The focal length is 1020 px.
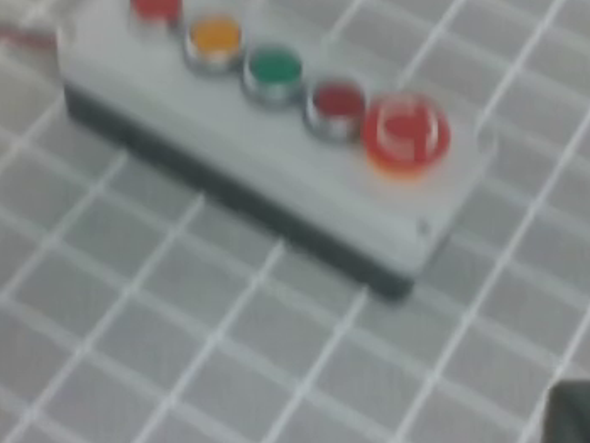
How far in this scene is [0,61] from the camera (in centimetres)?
54.5

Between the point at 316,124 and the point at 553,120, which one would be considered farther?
the point at 553,120

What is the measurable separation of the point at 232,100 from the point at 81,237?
102mm

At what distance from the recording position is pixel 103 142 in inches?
20.69

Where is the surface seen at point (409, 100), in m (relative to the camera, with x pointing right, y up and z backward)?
(0.050, 0.053, -0.454)

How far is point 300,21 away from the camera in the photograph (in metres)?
0.58

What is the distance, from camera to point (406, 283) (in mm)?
475

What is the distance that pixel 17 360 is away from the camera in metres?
0.46

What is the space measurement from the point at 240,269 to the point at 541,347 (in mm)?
147

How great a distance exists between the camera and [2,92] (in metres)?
0.54

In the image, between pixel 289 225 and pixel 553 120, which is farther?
pixel 553 120

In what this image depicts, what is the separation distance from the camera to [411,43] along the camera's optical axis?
583 millimetres

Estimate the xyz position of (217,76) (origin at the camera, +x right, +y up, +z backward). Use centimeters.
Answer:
(-3.6, 6.7, -47.3)

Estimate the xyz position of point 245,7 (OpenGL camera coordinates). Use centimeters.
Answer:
(-2.4, 10.4, -50.0)

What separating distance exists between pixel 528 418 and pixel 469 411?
0.088ft

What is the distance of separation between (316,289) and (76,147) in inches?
5.70

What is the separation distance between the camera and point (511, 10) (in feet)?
1.98

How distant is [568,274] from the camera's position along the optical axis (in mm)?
514

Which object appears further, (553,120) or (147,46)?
(553,120)

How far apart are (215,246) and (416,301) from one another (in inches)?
4.00

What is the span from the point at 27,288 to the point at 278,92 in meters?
0.15
